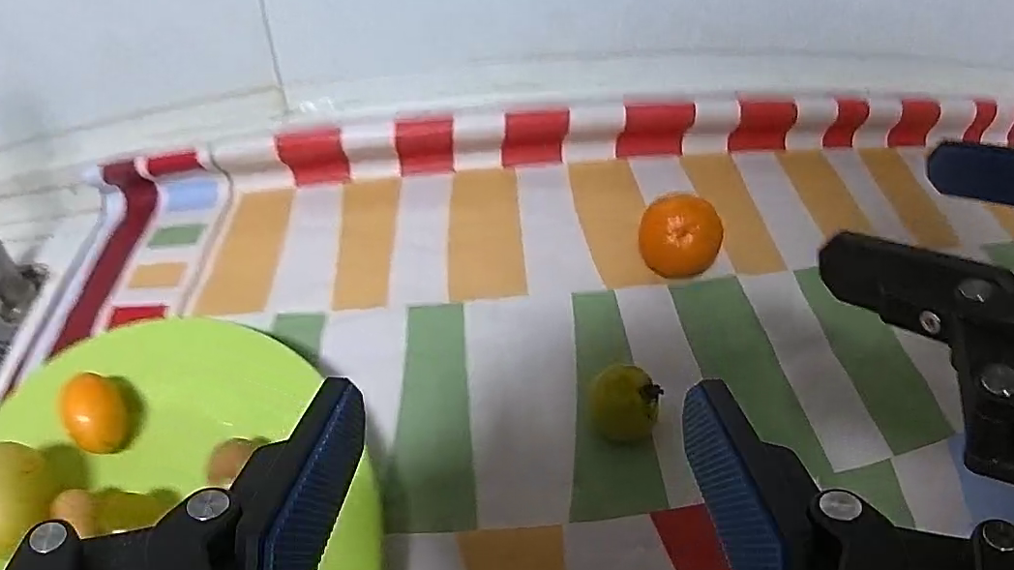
If the image were flipped top to bottom before planning, on which side, left or right, would the round lime-green plate at (x=204, y=383) appear?
Answer: left
If each half of the frame held a separate inventory, which half's inventory, left or right, would be missing the round lime-green plate at (x=204, y=383)?
Answer: right
